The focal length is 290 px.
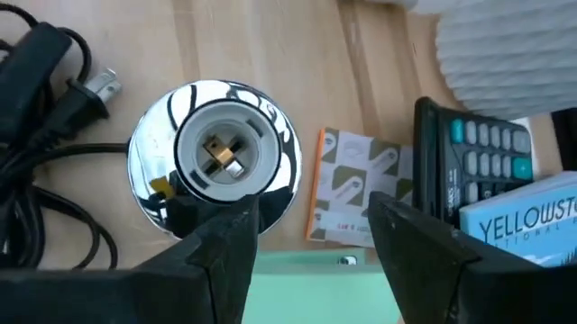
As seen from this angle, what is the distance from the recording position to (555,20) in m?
0.154

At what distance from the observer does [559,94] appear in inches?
6.82

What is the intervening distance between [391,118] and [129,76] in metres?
0.176

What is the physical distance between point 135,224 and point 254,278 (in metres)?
0.076

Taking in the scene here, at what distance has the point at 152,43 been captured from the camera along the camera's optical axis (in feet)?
0.577

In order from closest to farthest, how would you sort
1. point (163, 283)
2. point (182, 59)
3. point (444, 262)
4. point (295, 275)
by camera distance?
point (163, 283) → point (444, 262) → point (295, 275) → point (182, 59)

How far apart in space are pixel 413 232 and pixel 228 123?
0.118 meters

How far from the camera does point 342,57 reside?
211mm

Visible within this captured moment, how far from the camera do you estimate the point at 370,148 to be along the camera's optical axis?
0.674 ft

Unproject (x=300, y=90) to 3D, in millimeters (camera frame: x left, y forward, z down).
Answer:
(-9, 199, -49)

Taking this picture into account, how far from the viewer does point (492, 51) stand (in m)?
0.187

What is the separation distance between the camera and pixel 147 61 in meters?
0.174

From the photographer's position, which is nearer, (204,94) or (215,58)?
(204,94)

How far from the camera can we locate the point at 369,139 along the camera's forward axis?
0.206 metres

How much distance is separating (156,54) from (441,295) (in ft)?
0.604

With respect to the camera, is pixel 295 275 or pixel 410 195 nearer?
pixel 295 275

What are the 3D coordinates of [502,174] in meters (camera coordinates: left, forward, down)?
(-0.158, 0.214, 0.008)
